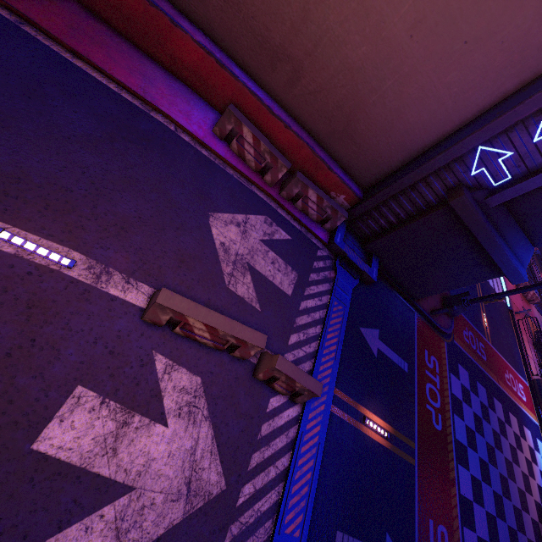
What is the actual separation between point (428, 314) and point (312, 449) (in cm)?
927

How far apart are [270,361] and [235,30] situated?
347 inches

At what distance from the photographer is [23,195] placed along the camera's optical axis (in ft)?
16.1

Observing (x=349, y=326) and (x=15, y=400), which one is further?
(x=349, y=326)

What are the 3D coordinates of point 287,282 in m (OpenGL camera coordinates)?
(0.50, -0.35, -8.19)

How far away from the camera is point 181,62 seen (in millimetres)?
7809

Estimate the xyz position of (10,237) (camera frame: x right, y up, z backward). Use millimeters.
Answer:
(-4354, 559, -4531)

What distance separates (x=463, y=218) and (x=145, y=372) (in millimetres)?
9851

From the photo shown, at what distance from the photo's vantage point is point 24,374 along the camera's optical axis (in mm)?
4113

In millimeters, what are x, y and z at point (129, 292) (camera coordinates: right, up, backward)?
(-2832, -431, -5410)

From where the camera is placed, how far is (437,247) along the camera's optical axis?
10.0 m

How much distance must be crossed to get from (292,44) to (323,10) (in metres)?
1.02

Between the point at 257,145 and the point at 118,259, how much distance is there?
530 centimetres

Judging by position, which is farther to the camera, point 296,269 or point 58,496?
point 296,269

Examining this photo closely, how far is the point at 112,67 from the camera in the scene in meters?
6.90

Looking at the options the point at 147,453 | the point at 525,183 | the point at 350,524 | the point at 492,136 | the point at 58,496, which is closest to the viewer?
the point at 58,496

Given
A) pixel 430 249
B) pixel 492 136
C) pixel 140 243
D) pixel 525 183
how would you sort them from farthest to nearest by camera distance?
pixel 430 249
pixel 525 183
pixel 492 136
pixel 140 243

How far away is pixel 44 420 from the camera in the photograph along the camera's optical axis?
407 cm

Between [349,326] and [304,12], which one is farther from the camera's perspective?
[349,326]

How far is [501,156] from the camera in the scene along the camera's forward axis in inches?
301

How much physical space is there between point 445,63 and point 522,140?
9.49ft

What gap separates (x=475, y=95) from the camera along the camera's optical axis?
7.28 metres

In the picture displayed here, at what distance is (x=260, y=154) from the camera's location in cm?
848
